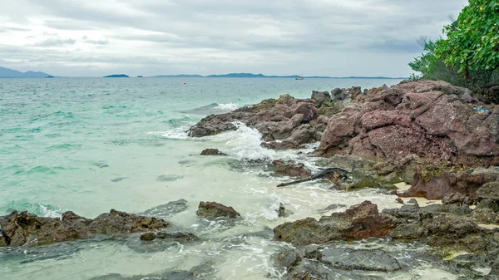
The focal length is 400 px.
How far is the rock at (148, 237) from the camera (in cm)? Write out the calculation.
Edges: (139, 237), (155, 236)
Physical size ≈ 32.1 cm
Size in pixels = sqrt((155 - 139)^2 + (237 - 236)^2) = 16 px
Depth = focal length * physical size / size in pixels = 400 * 32.1 / 16 = 802.5 cm
